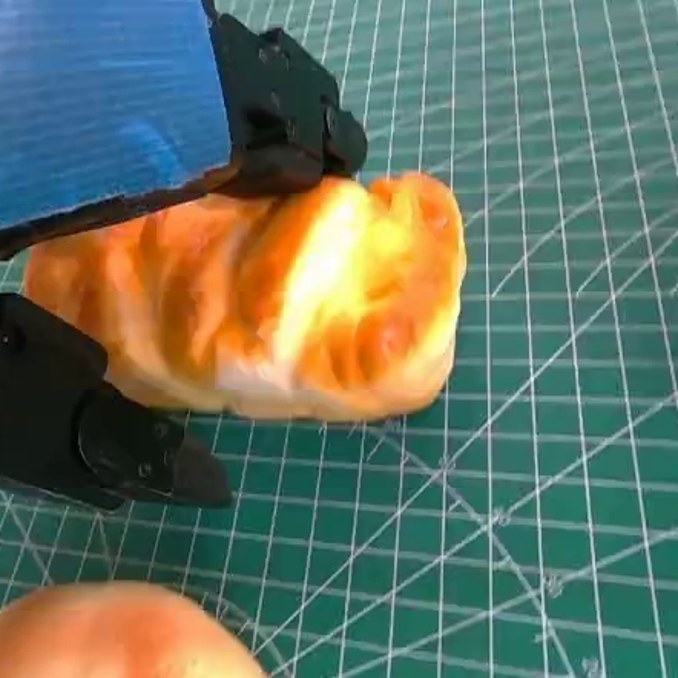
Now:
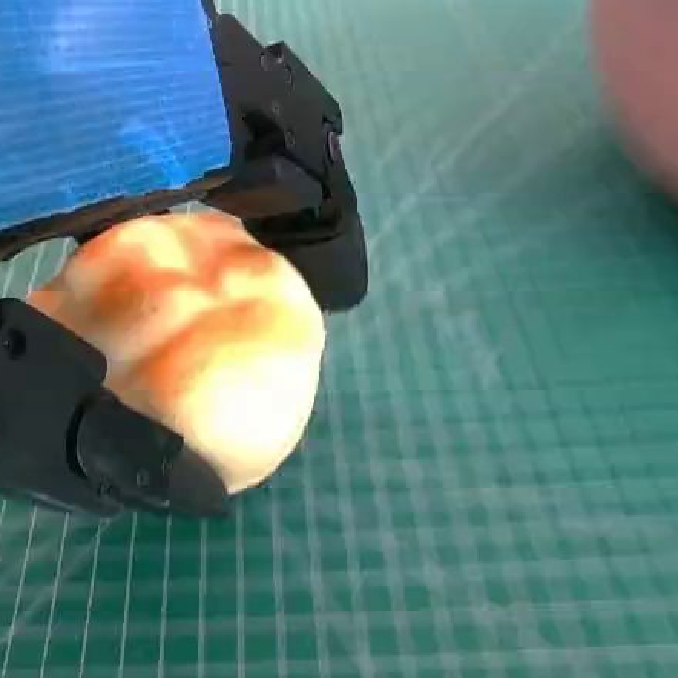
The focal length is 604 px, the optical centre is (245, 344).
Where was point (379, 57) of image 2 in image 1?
[536, 67]
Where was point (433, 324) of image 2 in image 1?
[534, 654]
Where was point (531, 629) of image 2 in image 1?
out of view
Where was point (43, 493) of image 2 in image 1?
on the gripper
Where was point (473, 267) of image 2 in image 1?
[633, 535]
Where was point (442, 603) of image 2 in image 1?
out of view
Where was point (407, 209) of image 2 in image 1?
[531, 384]
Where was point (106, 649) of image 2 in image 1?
out of view
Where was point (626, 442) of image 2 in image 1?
out of view
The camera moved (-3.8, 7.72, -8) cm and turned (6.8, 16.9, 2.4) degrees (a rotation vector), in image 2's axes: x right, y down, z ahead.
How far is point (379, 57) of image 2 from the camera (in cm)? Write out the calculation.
Same point in image 1: (536, 67)
Lens distortion: small
Corrected for the turn = (536, 67) rotated by (-6.8, -16.9, -2.4) degrees = (322, 162)
Parallax in y = 162 − 57 = 105 px
Pixels from centre = 162 − 344 = -182 px
Depth = (focal length × move down − pixels from centre × move ahead) ÷ parallax = (604 × 7.72 − (-182) × (-8)) ÷ 105 = (4662.88 − 1456) ÷ 105 = 3206.88 ÷ 105 = 30.5 cm
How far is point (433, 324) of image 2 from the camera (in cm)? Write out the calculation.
Same point in image 1: (534, 654)
Lens distortion: small
Corrected for the turn = (534, 654) rotated by (-6.8, -16.9, -2.4) degrees = (362, 707)
Parallax in y = 707 − 324 = 383 px
Pixels from centre = 707 − 344 = 363 px
Depth = (focal length × move down − pixels from centre × move ahead) ÷ parallax = (604 × 7.72 − 363 × (-8)) ÷ 383 = (4662.88 − (-2904)) ÷ 383 = 7566.88 ÷ 383 = 19.8 cm
